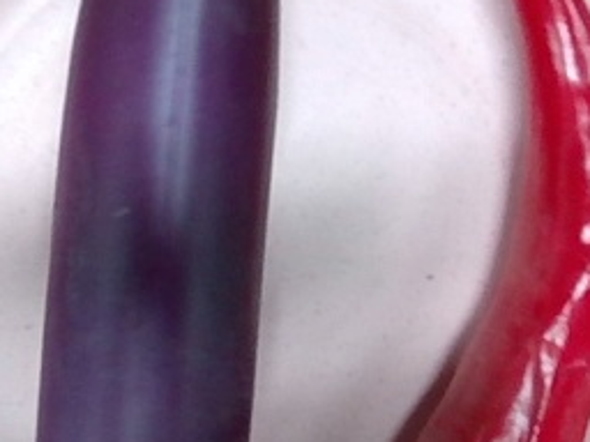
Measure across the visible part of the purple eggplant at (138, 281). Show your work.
Real size ≈ 3.7 cm
Edge pixels: (51, 274), (260, 291)
Size in the image = √((260 − 51)² + (291 − 274)²) = 210 px
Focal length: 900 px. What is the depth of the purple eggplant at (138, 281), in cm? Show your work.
Depth = focal length × real size / size in the image = 900 × 3.7 / 210 = 15.9 cm
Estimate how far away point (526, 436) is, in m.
0.17
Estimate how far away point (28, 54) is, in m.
0.19
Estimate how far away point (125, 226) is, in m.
0.15
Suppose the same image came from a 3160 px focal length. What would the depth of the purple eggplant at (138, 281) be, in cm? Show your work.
Depth = focal length × real size / size in the image = 3160 × 3.7 / 210 = 55.7 cm
